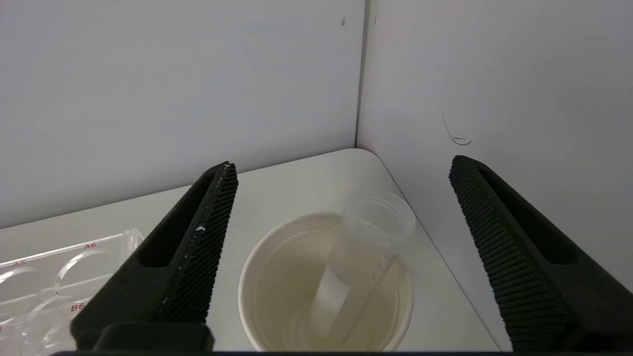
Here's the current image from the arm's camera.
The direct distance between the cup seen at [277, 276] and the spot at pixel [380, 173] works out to 0.182m.
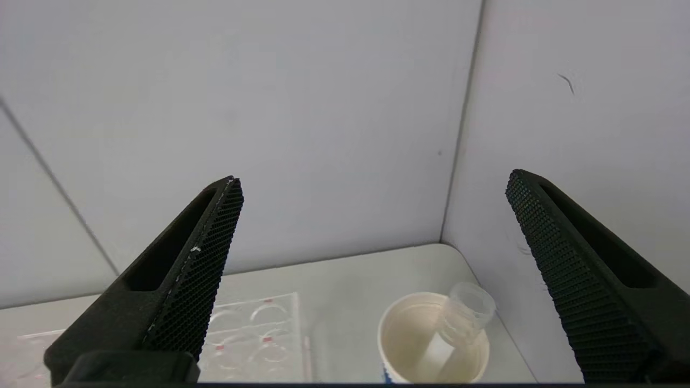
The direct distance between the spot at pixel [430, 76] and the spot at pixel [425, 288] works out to 0.224m.
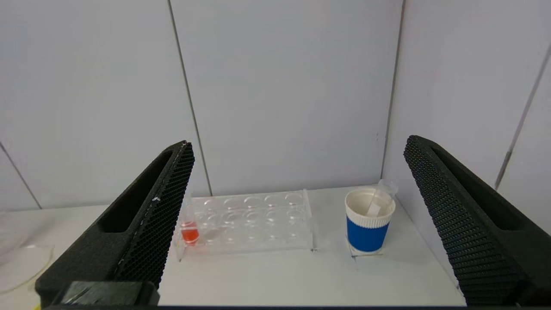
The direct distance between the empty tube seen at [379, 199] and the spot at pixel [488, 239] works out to 0.401m.
